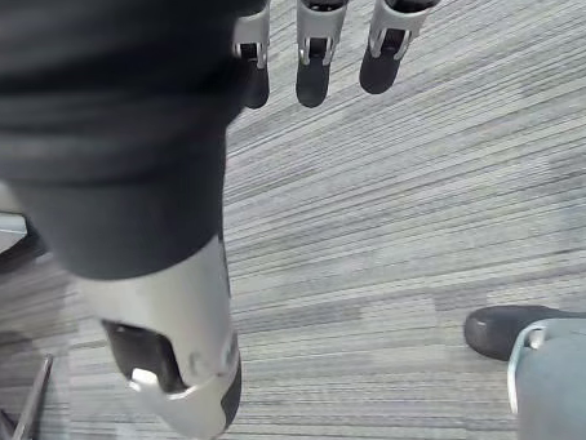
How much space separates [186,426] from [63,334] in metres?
1.081

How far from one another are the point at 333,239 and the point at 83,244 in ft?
1.955

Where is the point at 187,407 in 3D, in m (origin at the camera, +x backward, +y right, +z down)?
(-0.090, -0.024, 0.043)

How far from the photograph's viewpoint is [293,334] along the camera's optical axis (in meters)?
0.658

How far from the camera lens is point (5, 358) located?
111.8cm

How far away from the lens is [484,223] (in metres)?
0.552

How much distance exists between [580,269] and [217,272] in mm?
550

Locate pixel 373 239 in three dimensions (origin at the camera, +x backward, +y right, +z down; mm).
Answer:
(-616, 121, 28)

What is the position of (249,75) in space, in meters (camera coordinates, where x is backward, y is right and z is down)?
(-0.062, -0.007, -0.024)

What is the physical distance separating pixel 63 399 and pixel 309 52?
110.3 cm

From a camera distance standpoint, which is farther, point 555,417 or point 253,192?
point 253,192

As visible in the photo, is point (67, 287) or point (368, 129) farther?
point (67, 287)

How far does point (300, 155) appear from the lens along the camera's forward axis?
0.703m

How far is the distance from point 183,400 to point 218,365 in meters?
0.011

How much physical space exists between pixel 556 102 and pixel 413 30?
0.500 m

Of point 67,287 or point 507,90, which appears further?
point 67,287

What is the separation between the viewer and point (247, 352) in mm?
698

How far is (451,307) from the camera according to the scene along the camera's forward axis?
0.556 meters

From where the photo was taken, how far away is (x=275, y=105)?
748 millimetres

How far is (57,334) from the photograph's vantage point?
100.2 cm

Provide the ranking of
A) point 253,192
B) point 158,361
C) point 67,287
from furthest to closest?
1. point 67,287
2. point 253,192
3. point 158,361

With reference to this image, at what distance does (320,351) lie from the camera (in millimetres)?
631

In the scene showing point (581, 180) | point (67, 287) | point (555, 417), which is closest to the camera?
point (555, 417)
